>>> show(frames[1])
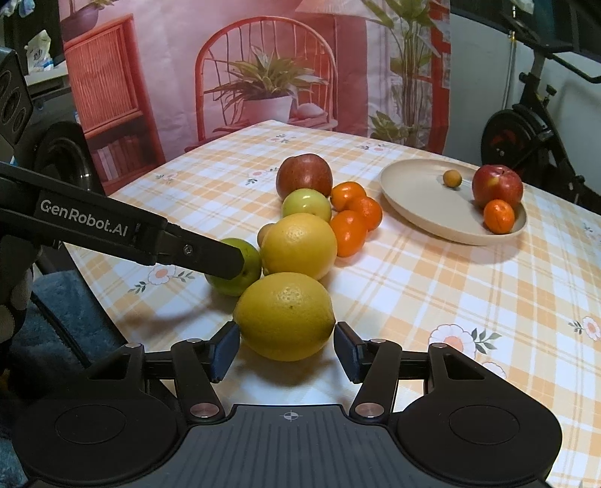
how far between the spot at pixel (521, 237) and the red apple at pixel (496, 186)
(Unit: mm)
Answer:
70 millimetres
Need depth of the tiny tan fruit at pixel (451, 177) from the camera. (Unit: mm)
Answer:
324 millimetres
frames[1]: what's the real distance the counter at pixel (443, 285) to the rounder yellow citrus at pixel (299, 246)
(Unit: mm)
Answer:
130 millimetres
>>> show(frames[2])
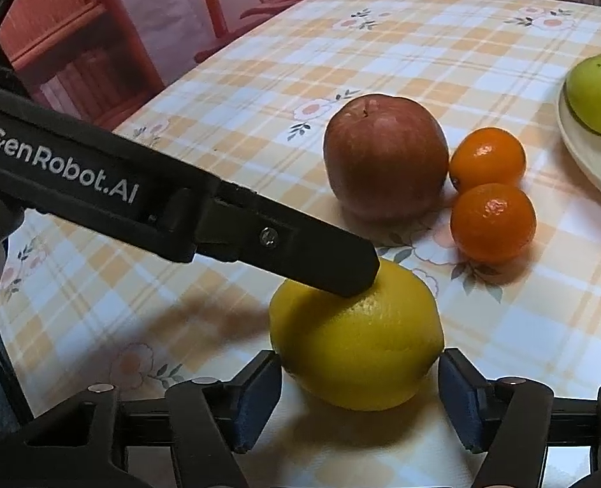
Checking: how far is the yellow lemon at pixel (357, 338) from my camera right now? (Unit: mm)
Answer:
131 millimetres
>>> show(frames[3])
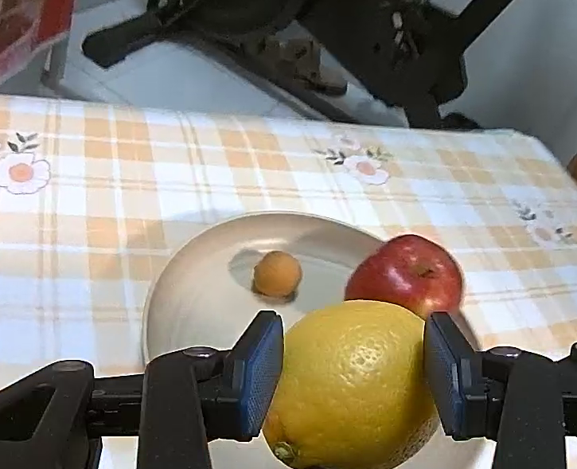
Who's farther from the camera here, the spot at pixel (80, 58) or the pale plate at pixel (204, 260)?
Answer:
The spot at pixel (80, 58)
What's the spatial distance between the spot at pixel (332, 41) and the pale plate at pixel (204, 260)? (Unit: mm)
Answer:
1068 millimetres
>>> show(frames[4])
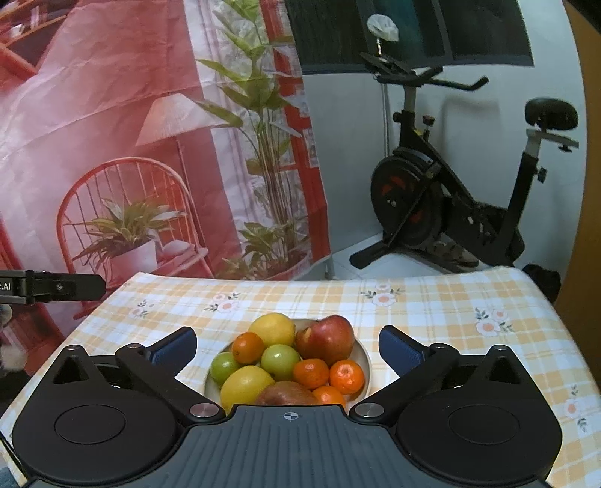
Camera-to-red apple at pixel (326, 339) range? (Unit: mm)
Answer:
293 millimetres
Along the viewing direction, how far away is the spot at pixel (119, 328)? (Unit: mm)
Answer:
474 millimetres
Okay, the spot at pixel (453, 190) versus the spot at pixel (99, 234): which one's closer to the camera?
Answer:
The spot at pixel (99, 234)
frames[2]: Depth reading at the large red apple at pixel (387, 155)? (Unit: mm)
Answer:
206 millimetres
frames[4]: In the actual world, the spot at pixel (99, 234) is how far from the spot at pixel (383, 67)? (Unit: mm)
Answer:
1208 millimetres
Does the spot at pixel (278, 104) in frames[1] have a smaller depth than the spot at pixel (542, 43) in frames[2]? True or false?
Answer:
False
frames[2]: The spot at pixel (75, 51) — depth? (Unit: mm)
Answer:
627 millimetres
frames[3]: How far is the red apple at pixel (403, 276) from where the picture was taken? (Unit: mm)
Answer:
319 millimetres
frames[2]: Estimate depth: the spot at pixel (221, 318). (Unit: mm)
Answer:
236 millimetres
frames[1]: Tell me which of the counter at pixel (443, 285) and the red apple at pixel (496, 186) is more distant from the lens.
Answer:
The red apple
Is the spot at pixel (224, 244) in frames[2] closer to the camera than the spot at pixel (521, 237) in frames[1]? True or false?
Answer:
True
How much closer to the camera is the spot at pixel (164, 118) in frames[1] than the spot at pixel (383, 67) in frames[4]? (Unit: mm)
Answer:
289 millimetres
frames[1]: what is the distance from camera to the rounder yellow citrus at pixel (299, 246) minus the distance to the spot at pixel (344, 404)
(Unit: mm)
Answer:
44 millimetres
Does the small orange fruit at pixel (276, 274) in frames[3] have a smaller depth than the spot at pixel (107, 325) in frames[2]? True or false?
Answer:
False
